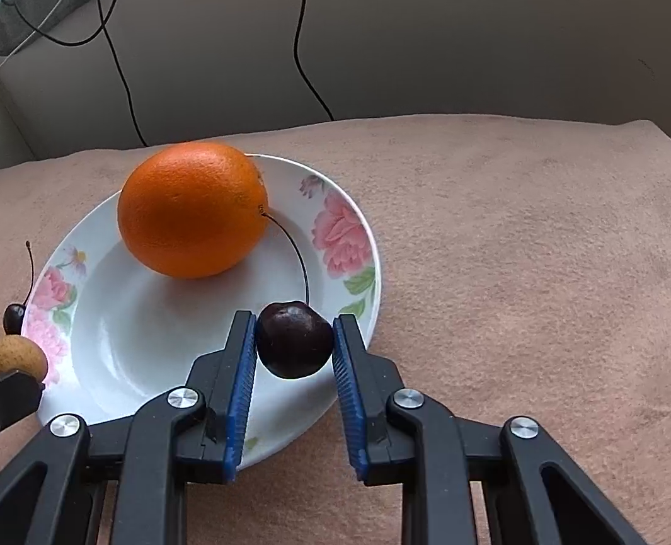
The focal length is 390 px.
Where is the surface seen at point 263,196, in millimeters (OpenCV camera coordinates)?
(-32, -34, 171)

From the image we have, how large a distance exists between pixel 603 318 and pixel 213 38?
0.41 metres

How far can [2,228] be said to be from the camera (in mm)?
252

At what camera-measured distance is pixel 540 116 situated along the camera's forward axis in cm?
38.7

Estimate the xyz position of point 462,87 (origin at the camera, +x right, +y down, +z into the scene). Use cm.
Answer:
(14.3, -19.4, 36.9)

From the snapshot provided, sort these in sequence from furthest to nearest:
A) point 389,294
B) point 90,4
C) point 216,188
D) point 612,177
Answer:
1. point 90,4
2. point 612,177
3. point 389,294
4. point 216,188

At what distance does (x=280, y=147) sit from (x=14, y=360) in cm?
21.9

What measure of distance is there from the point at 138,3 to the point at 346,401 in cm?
42.9

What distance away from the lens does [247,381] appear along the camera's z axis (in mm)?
97

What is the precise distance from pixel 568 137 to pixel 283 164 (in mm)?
212

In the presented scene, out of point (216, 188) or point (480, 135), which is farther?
point (480, 135)

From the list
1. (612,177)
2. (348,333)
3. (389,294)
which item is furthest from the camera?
(612,177)

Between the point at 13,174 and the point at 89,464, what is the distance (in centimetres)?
42.0

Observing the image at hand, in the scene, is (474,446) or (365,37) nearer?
(474,446)

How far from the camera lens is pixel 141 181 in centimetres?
15.3

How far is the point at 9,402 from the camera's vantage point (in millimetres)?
99

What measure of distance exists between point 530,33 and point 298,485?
432mm

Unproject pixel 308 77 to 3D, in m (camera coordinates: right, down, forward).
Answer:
(-0.025, -0.203, 0.369)

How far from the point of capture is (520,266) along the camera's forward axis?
7.14 inches

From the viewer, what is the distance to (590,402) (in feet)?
0.44

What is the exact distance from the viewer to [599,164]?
21.8 centimetres

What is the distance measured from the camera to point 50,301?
0.17m

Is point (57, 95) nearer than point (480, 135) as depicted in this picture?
No
